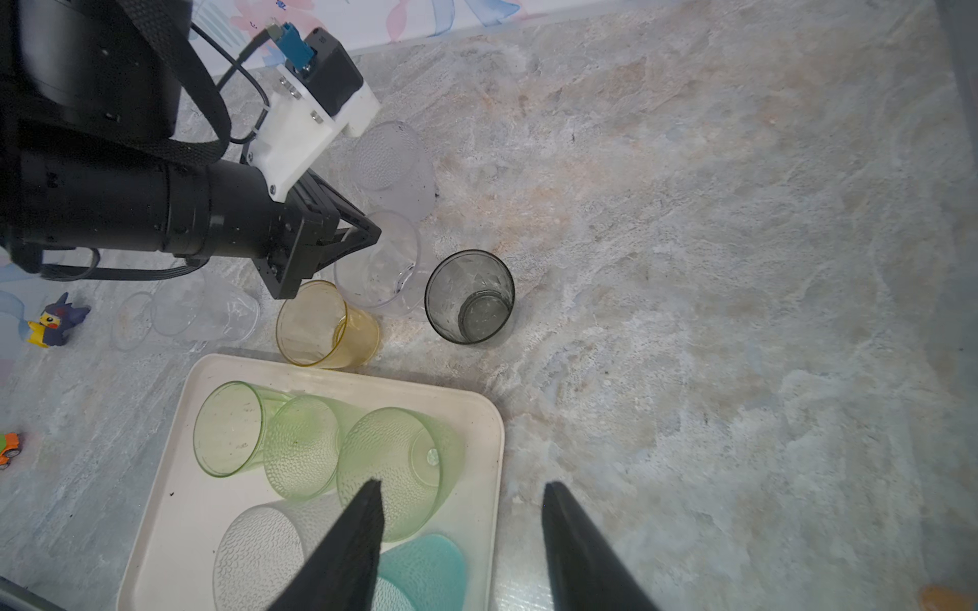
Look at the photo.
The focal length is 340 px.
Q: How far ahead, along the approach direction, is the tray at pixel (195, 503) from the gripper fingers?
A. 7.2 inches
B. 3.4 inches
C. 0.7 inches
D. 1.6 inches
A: A. 7.2 inches
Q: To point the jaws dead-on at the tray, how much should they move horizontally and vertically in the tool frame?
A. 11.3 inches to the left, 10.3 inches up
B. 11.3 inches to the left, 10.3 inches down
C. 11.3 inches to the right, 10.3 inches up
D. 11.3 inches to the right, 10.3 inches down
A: B. 11.3 inches to the left, 10.3 inches down
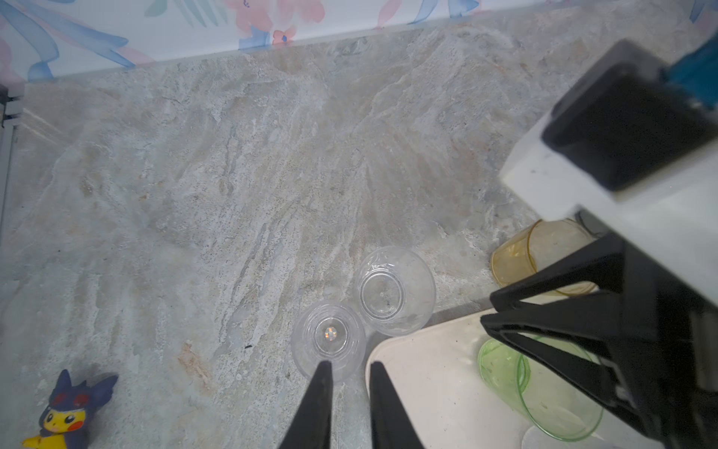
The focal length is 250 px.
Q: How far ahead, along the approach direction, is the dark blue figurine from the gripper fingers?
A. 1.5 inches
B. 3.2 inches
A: B. 3.2 inches
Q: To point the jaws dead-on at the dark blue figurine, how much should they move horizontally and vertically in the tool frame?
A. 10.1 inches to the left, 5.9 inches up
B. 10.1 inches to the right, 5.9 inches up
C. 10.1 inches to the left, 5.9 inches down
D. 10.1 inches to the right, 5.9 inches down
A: C. 10.1 inches to the left, 5.9 inches down
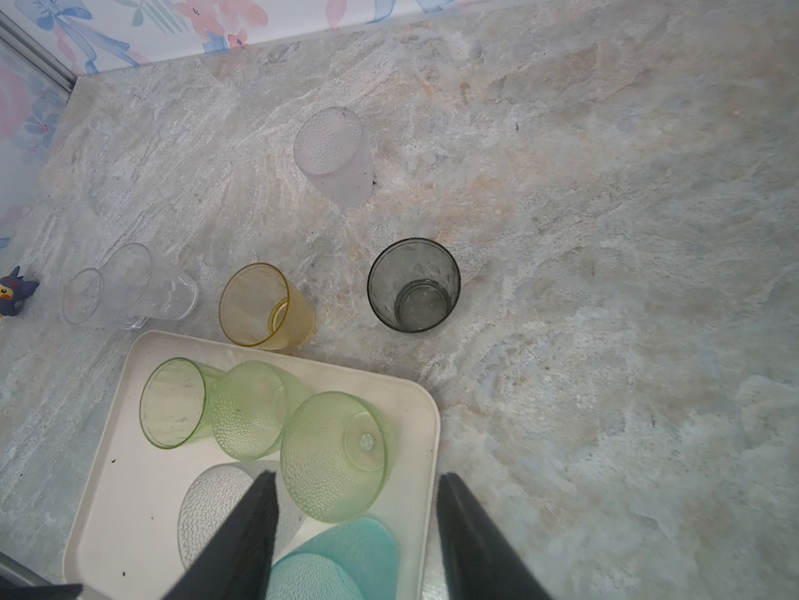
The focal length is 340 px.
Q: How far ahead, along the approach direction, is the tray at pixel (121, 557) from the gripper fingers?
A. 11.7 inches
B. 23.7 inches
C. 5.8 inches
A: C. 5.8 inches
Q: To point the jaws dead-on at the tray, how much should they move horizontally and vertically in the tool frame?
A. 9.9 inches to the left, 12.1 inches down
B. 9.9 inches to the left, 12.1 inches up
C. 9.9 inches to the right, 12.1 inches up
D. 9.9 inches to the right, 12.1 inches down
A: A. 9.9 inches to the left, 12.1 inches down
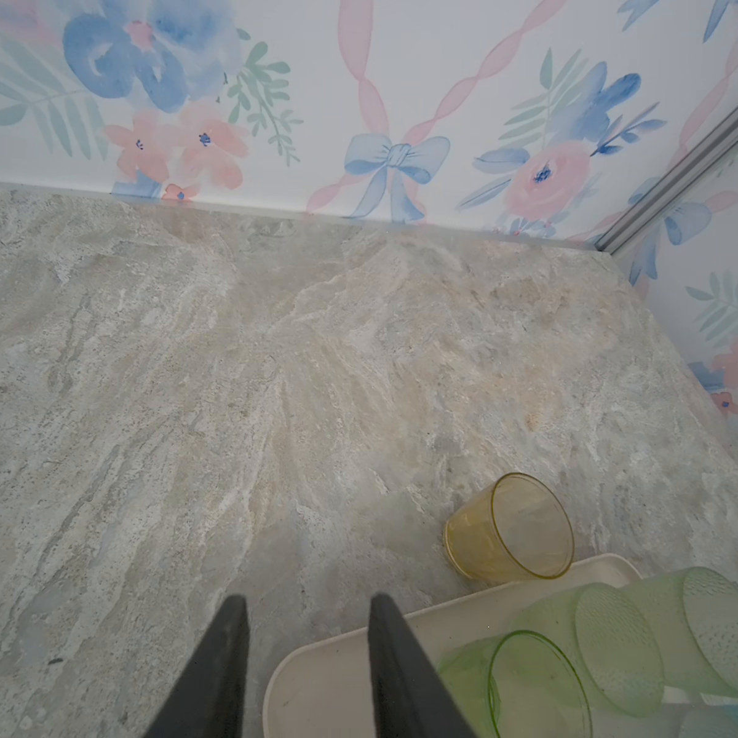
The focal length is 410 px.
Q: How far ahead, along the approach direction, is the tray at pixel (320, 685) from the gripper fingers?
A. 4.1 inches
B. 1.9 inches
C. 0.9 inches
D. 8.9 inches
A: A. 4.1 inches
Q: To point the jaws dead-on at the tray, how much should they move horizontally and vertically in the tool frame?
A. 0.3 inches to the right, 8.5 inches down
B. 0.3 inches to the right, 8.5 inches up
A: A. 0.3 inches to the right, 8.5 inches down
